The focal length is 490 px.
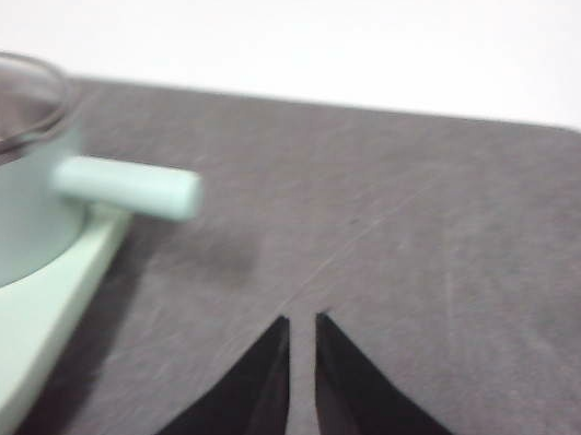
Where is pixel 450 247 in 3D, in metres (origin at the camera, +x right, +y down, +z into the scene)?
(0.154, 0.029, 0.472)

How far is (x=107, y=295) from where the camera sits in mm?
380

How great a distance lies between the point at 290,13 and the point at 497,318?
1.555 ft

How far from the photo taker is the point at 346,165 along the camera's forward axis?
584 mm

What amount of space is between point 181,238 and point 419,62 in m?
0.441

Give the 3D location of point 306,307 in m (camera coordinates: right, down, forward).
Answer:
(0.013, 0.072, 0.390)

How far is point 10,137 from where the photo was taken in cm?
26.9

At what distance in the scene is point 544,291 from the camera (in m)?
0.431

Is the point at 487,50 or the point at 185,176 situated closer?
the point at 185,176

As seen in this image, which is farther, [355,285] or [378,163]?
[378,163]

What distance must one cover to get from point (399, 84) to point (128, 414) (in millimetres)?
572

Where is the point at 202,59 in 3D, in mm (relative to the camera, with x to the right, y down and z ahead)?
(-124, -225, 704)

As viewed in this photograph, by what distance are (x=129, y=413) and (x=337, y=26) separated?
550 mm

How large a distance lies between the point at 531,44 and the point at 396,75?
0.598 ft

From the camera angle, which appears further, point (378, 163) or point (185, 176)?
point (378, 163)

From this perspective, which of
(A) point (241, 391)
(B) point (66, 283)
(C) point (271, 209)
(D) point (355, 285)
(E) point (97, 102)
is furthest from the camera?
(E) point (97, 102)

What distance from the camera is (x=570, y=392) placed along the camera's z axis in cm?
34.4

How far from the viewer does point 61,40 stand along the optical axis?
2.293ft

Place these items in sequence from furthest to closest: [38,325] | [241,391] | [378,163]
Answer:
[378,163] → [38,325] → [241,391]

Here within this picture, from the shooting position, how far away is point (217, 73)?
71.4 cm

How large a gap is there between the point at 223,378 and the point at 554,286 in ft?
1.400

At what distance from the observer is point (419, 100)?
0.720 meters

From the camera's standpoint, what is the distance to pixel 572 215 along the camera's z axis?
0.540 meters
